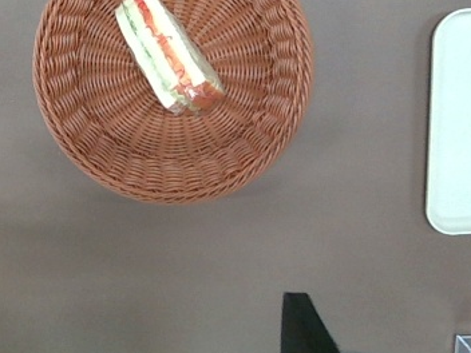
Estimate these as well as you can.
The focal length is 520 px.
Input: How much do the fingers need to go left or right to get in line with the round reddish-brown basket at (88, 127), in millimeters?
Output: left 80 mm
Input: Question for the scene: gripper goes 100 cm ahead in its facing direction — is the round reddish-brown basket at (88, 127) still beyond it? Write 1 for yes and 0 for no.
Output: 0
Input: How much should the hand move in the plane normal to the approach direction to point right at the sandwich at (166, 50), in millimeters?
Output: right 9 mm, then up 76 mm
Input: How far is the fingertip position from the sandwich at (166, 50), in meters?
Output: 0.35 m
